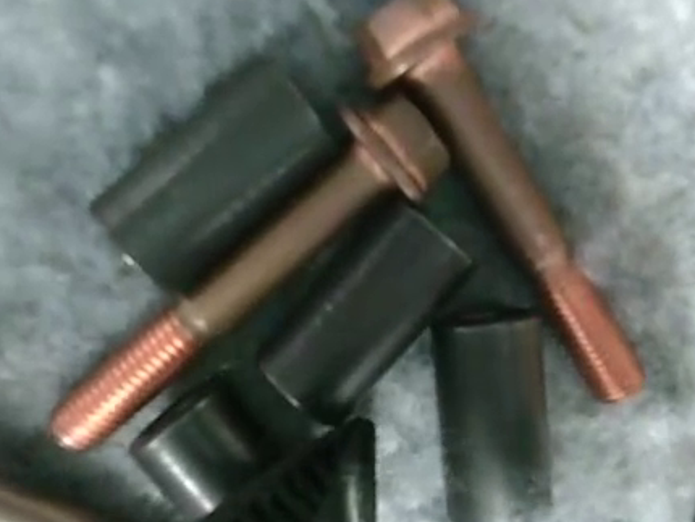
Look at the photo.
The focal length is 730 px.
straight-line distance point [290, 149] to point [427, 81] (millimeters): 22
depth reading for point [290, 149] (millimeters): 107
range to point [467, 521] (millimeters): 116
point [475, 101] z distance from camera (millimeters): 108
